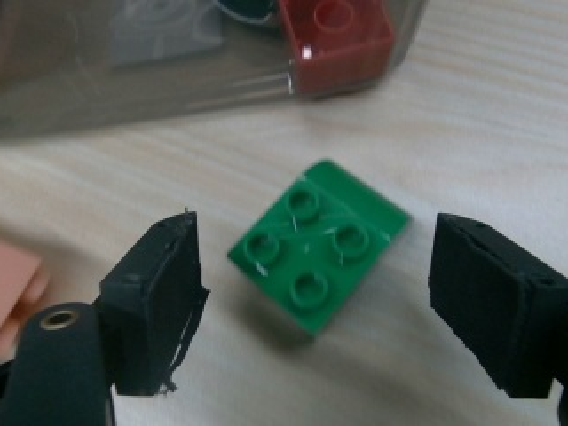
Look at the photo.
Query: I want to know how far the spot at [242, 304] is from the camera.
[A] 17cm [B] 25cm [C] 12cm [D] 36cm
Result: [C] 12cm
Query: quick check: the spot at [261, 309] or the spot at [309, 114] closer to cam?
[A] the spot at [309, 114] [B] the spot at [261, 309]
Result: [B] the spot at [261, 309]
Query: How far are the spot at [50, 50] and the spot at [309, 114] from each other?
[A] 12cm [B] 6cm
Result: [A] 12cm
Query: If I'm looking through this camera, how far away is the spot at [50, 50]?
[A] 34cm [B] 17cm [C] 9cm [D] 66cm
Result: [B] 17cm
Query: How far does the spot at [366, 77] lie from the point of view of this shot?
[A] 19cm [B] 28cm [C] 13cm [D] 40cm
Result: [C] 13cm
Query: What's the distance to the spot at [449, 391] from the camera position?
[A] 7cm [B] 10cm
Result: [B] 10cm
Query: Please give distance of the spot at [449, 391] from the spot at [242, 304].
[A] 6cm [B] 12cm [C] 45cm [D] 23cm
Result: [A] 6cm
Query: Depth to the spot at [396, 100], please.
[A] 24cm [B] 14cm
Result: [B] 14cm
